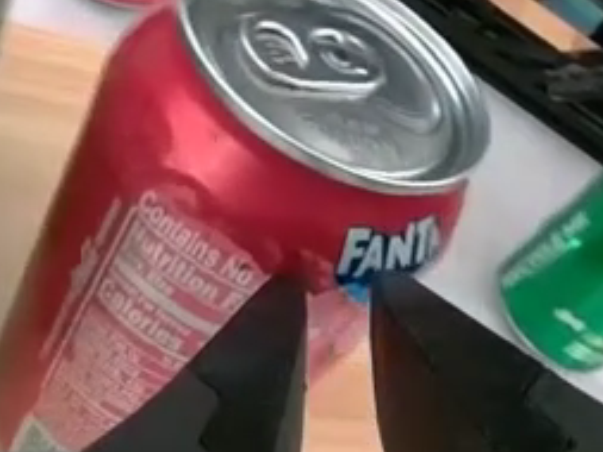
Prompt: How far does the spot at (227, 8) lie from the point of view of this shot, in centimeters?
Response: around 11.1 centimeters

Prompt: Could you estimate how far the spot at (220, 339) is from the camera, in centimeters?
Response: around 8.2 centimeters

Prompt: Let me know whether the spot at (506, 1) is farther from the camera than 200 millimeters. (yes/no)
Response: yes

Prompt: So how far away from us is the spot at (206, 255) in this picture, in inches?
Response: around 4.4 inches

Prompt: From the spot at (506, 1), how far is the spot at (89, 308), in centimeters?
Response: around 52.9 centimeters

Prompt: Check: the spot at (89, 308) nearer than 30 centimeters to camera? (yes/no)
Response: yes

